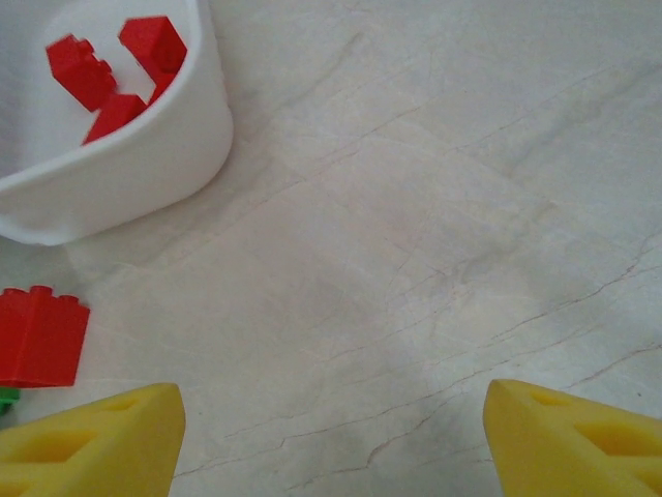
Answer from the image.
Which way is the red brick, left or right of the gripper jaws?
Answer: Left.
Estimate how much forward motion is left before the fingertips draw even with the white tub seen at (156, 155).
Answer: 4.3 inches.
How far must I push the gripper forward so the fingertips line up with the red brick?
Answer: 3.0 inches.
How far does the white tub sit to either side of the jaws?
Answer: Left by 3.0 inches.
